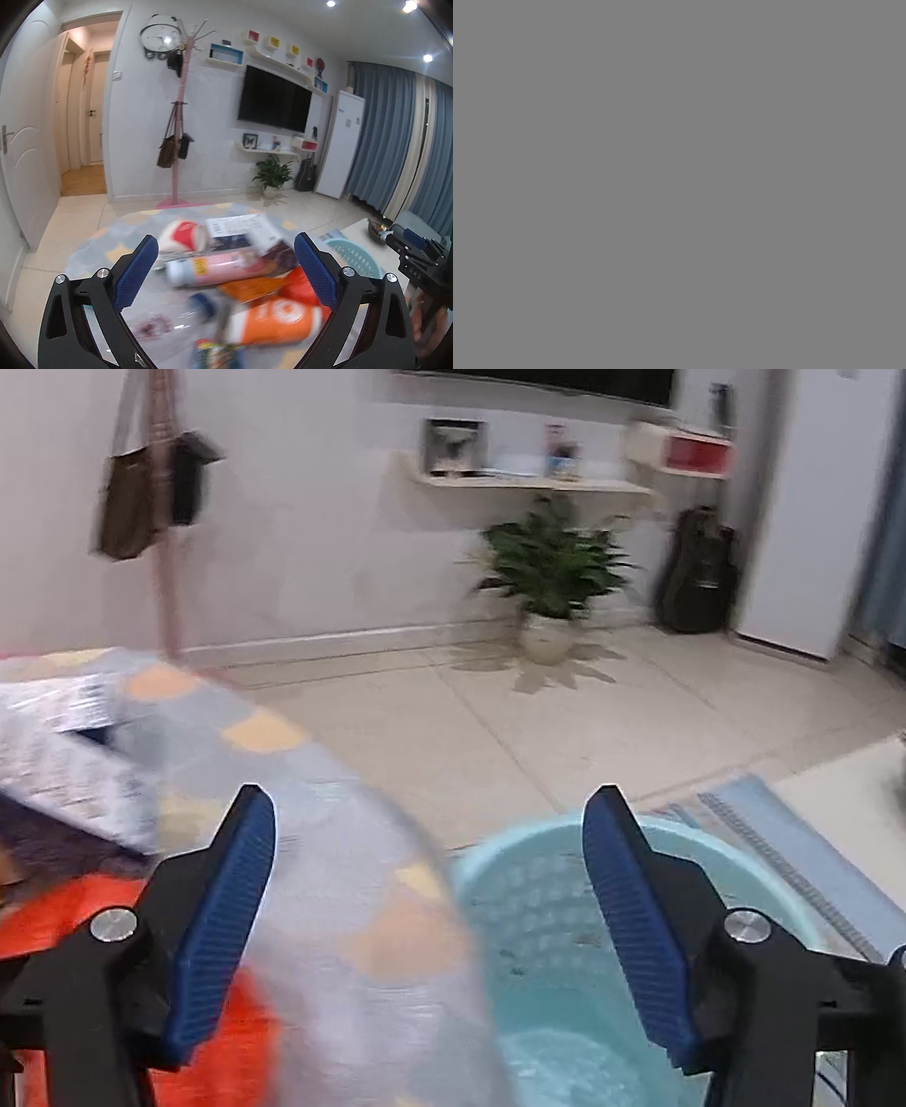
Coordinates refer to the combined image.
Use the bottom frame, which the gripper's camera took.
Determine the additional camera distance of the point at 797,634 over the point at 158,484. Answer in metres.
1.09 meters
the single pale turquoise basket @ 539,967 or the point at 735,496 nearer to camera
the single pale turquoise basket @ 539,967
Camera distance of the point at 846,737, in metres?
1.91 meters
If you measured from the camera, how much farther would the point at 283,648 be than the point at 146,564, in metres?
0.31 meters
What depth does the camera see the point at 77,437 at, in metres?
1.31 meters
